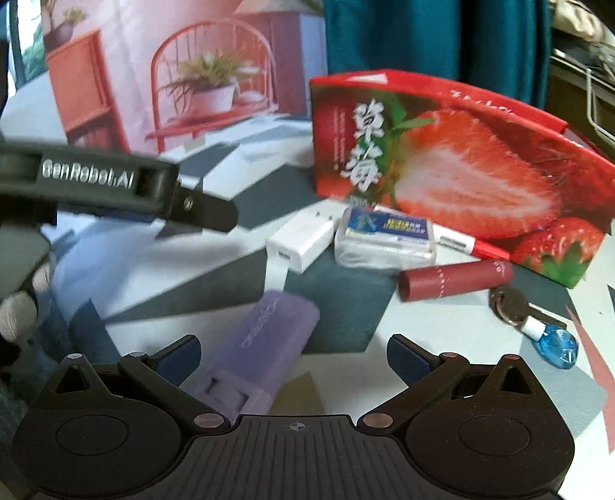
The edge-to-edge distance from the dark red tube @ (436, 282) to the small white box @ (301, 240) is 64mm.
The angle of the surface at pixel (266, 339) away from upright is 89 deg.
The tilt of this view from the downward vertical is 50 deg.
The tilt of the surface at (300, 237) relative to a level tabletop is 3 deg.
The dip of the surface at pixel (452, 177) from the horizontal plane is 90 deg.
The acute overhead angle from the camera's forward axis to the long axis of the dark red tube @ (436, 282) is 85 deg.
